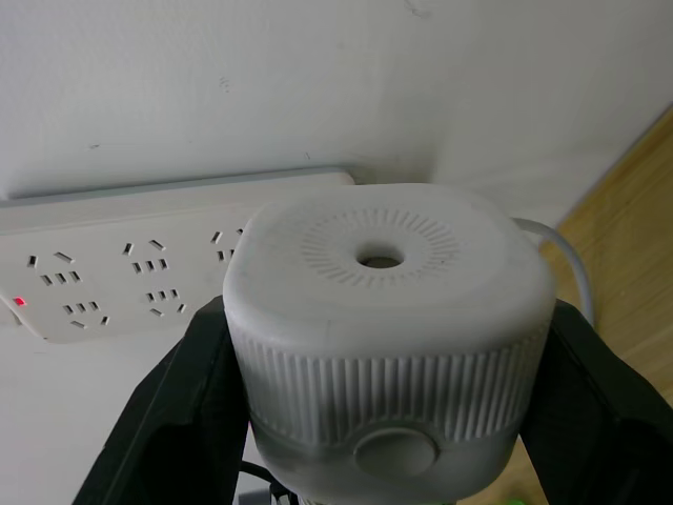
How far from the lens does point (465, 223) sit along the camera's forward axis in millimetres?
85

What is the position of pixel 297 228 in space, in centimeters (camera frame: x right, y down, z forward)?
(-0.8, -0.5, 8.5)

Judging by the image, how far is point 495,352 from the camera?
0.061m

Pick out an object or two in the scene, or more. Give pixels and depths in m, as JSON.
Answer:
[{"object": "mosquito repellent heater", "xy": [385, 336], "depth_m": 0.060}]

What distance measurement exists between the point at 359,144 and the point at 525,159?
0.107 m

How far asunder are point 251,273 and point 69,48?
0.424ft

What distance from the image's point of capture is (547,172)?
25.5 cm

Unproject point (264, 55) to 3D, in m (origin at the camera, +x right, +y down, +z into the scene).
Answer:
(-0.028, -0.077, 0.158)

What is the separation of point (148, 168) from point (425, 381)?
169mm

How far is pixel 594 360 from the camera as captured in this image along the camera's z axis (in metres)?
0.066

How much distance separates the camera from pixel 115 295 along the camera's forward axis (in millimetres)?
203

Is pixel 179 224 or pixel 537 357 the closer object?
pixel 537 357

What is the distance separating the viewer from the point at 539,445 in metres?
0.074

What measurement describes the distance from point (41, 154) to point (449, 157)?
0.638 feet

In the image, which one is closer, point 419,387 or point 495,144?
point 419,387

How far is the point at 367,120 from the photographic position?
0.193 m

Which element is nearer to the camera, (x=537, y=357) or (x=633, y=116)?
(x=537, y=357)

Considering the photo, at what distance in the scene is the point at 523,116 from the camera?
21.3cm
